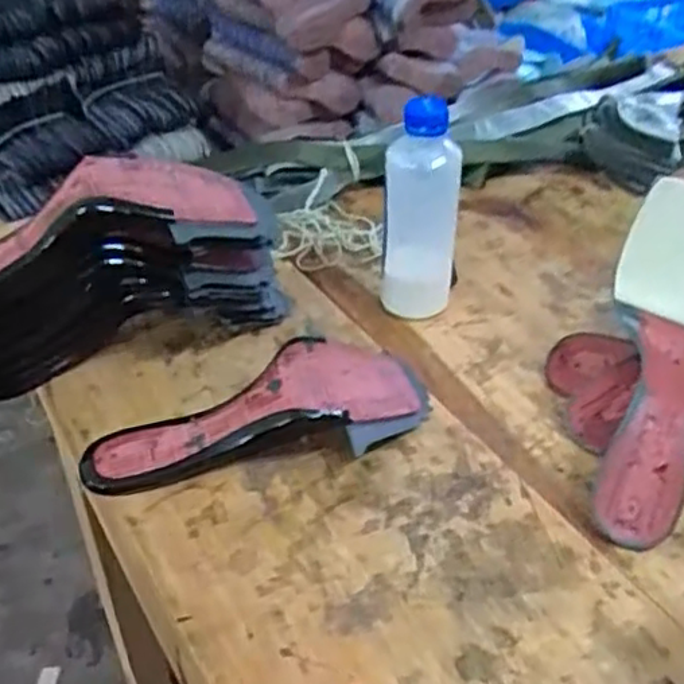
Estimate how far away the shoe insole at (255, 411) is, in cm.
53.6
